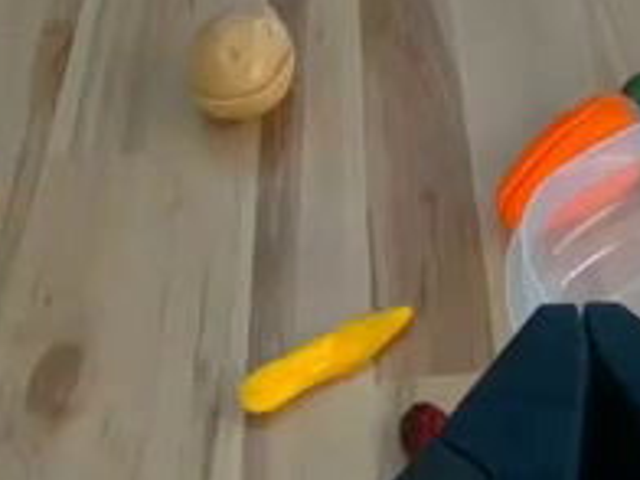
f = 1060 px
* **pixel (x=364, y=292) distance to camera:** 39.4 centimetres
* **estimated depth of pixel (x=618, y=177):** 40.6 centimetres
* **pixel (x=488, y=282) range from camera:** 39.3 centimetres
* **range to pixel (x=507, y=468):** 7.0 centimetres
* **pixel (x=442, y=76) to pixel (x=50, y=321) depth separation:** 7.2 centimetres
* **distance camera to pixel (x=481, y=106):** 45.5 centimetres
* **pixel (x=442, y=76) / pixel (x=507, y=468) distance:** 41.1 centimetres
